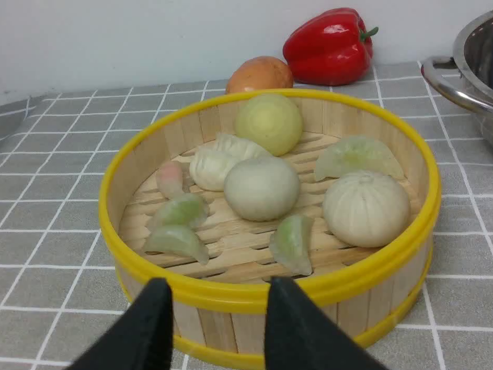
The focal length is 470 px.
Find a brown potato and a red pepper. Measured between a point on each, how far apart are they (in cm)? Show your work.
Brown potato: pixel (259, 76), depth ≈ 44.1 cm
Red pepper: pixel (327, 47), depth ≈ 47.9 cm
Offset across the image ≈ 8.2 cm
Depth offset = 47.9 - 44.1 = 3.8 cm
Straight-line distance = √(offset across the image² + depth offset²) = √(8.2² + 3.8²) = 9.0 cm
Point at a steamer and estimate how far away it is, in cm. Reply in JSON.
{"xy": [395, 293], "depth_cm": 25.5}
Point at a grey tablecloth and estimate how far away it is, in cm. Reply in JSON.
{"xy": [30, 220], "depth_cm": 40.5}
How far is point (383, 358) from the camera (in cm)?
26.3
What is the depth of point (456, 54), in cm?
37.8
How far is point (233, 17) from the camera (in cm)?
52.4
